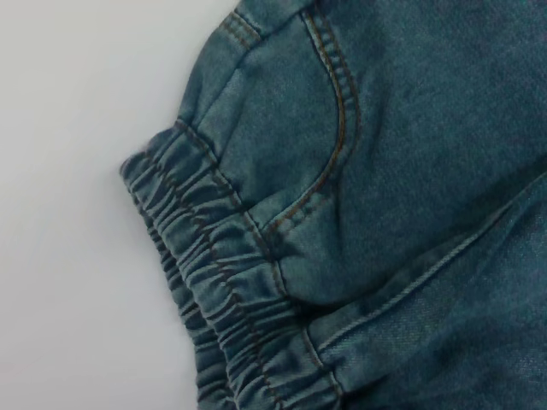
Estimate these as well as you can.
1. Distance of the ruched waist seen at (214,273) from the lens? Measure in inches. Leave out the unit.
9.6
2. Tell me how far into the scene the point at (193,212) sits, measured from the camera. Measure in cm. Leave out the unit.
25.0
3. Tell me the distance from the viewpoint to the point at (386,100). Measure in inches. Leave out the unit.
9.7
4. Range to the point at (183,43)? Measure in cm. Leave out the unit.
26.7
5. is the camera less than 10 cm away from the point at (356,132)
Nope.
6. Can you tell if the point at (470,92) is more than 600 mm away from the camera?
Nope.
